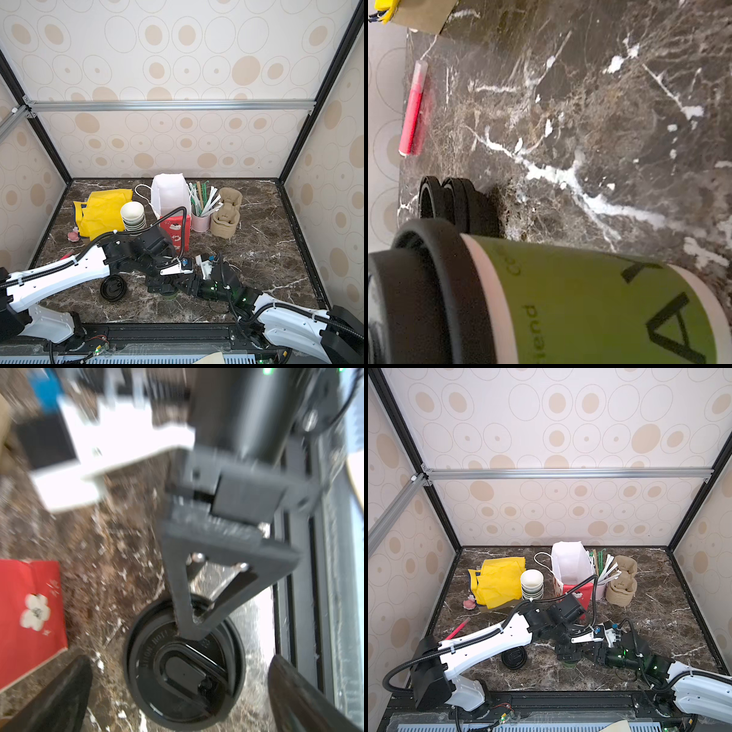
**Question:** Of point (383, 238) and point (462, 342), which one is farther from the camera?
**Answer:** Of point (462, 342) and point (383, 238), the one farther from the camera is point (383, 238).

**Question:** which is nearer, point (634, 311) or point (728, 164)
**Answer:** Looking at point (634, 311) and point (728, 164), what sits nearer the lens is point (634, 311).

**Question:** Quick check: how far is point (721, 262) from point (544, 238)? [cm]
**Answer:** The straight-line distance between point (721, 262) and point (544, 238) is 12.2 cm.

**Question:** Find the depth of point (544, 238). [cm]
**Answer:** In this image, the depth of point (544, 238) is roughly 25.5 cm.

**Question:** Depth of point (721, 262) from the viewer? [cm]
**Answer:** From the lens, point (721, 262) is about 15.4 cm away.

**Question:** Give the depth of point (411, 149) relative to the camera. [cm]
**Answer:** Along the camera's viewing axis, point (411, 149) is 56.9 cm out.

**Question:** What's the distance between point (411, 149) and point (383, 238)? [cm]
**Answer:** Going straight from point (411, 149) to point (383, 238) covers 20.3 cm.

